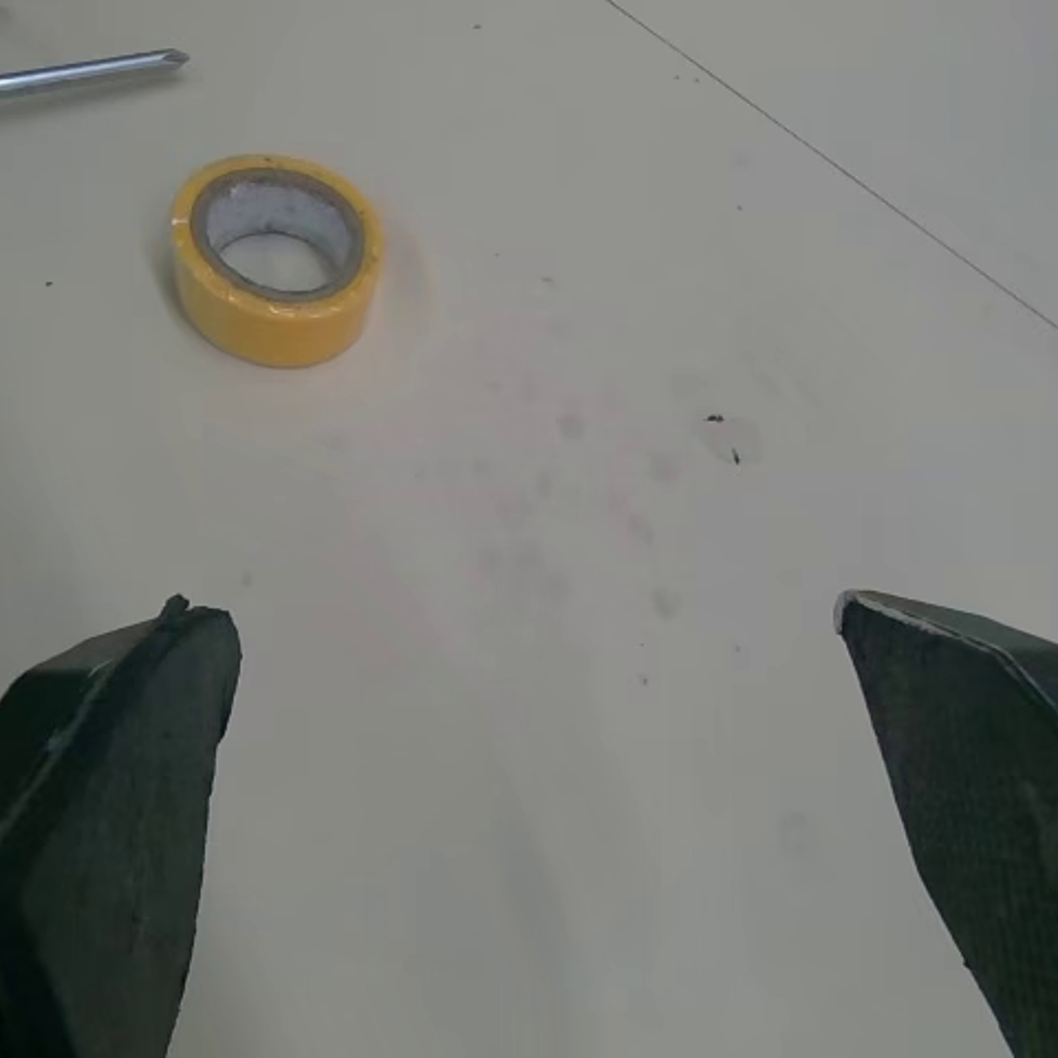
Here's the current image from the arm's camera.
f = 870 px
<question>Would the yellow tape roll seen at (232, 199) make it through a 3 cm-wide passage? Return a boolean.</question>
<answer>false</answer>
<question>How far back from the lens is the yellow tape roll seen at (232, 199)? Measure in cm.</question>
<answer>around 18.7 cm</answer>
